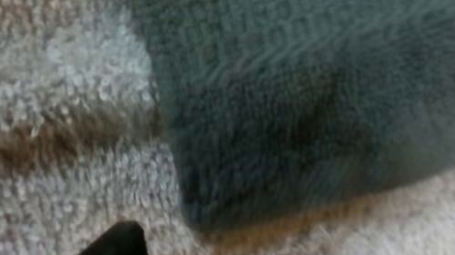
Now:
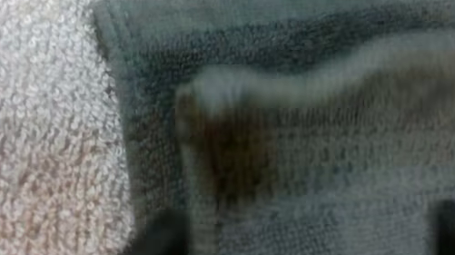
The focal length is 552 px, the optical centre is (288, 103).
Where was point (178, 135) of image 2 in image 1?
moved
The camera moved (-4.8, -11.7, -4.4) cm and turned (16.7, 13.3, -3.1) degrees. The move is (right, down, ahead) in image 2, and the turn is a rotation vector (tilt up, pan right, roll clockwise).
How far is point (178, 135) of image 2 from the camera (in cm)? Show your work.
Match in image 1: it moved, so can't triangulate
Depth ≈ 11.9 cm
